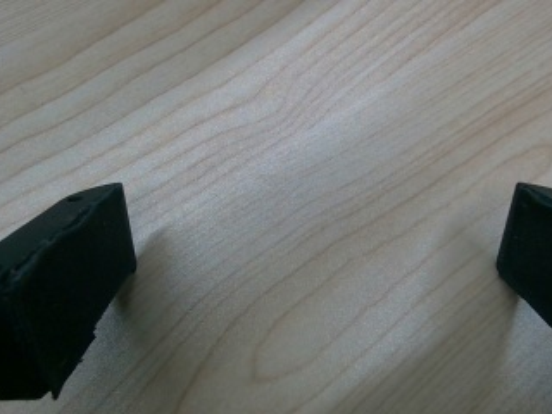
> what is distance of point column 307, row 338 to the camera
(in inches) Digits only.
3.6
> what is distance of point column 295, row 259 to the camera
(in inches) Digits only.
3.9
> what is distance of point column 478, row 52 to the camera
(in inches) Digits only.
4.8
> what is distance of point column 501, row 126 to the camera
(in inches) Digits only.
4.4
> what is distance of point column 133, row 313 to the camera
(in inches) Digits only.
3.7
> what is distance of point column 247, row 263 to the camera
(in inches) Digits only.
3.9
